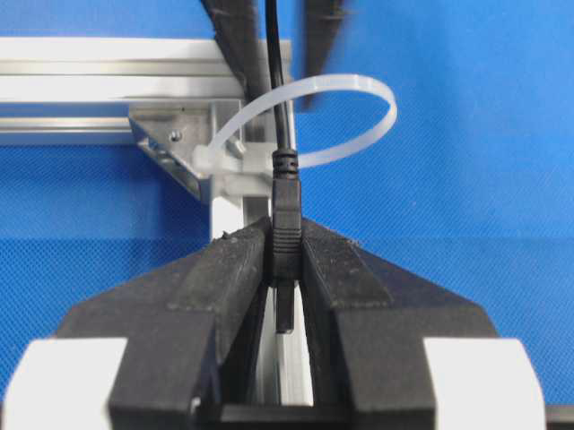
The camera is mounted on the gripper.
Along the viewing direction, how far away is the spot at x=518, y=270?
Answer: ~213 mm
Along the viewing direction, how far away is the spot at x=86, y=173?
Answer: ~217 mm
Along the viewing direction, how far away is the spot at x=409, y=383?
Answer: ~64 mm
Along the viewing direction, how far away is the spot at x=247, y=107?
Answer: ~172 mm
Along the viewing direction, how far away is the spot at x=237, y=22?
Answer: ~160 mm
